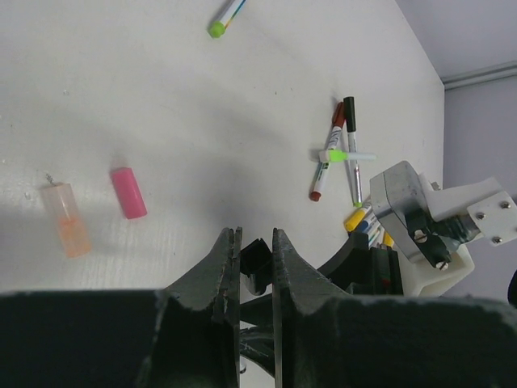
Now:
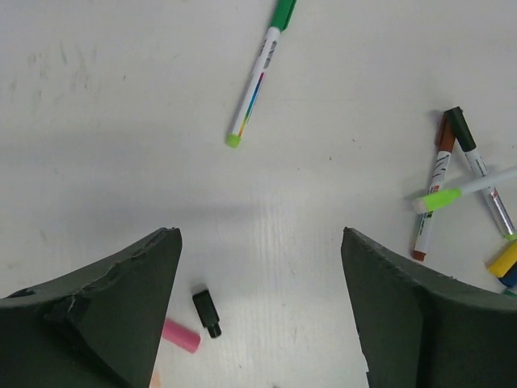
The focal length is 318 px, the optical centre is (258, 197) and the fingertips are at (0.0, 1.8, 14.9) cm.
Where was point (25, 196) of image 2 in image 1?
out of view
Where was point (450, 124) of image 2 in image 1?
[344, 108]
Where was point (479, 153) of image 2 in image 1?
[356, 136]
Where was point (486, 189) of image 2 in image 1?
[355, 163]
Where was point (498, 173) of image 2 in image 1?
[363, 153]
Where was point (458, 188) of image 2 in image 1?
[345, 153]
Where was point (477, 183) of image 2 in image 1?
[353, 155]
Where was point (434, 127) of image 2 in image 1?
[333, 108]
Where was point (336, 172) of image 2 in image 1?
[277, 106]
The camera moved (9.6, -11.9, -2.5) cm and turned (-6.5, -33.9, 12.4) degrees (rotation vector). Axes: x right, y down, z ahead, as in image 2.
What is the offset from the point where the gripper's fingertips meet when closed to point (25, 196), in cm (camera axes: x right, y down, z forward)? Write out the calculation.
Match in image 1: out of view, so can't triangulate
Estimated depth ≈ 21.4 cm
Right of the camera ≈ -16.0 cm
Down from the camera ≈ -0.1 cm
From the fingertips = (right, down, depth) - fingertips = (-16.0, -0.1, 21.4) - (0.0, 1.8, 14.9) = (-16.0, -1.9, 6.5) cm
Between the fingers? no
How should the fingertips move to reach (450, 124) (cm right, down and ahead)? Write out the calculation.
Match in image 1: (344, 108)
Lens distortion: small
Without the rotation = (344, 108) rotated by (6.5, 33.9, -12.4) degrees = (592, -37)
Parallax in y = -37 - 124 = -161 px
Pixels from centre = -37 - 197 = -234 px
Depth = (focal length * move down - pixels from centre * move ahead) / parallax = (318 * (-11.9) - (-234) * (-2.5)) / (-161) = (-3784.2 - 585) / (-161) = -4369.2 / (-161) = 27.1 cm
Right of the camera = (x - centre x) * depth / focal length = (450 - 258) * 27.1 / 318 = 16.4 cm
Down from the camera = (y - centre y) * depth / focal length = (124 - 197) * 27.1 / 318 = -6.2 cm
From the fingertips = (right, down, depth) - fingertips = (16.4, -6.2, 27.1) - (0.0, 1.8, 14.9) = (16.4, -8.0, 12.2) cm
Between the fingers? no
